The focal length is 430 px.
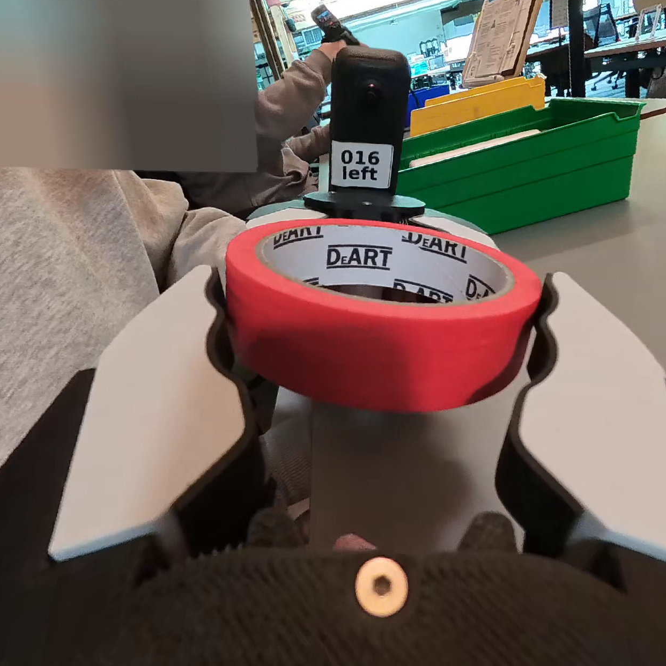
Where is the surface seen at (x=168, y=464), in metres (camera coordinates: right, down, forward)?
(-0.025, 0.020, 0.074)

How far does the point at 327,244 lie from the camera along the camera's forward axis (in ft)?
0.53

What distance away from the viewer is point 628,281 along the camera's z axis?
317 mm

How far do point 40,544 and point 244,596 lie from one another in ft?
0.10

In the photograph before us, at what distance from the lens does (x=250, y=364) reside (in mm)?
117

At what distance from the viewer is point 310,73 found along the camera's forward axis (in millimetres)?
996

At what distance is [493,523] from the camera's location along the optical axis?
0.204ft

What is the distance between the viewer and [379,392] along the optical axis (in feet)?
0.34

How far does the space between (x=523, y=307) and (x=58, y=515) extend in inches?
3.79

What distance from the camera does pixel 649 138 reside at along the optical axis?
0.60 metres

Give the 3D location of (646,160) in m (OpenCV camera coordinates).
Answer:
(0.436, -0.241, 0.525)

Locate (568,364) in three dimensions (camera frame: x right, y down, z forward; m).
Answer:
(0.050, 0.006, 0.086)

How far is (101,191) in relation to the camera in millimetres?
300

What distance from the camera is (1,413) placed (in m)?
0.21

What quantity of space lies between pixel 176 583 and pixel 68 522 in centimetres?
2.2
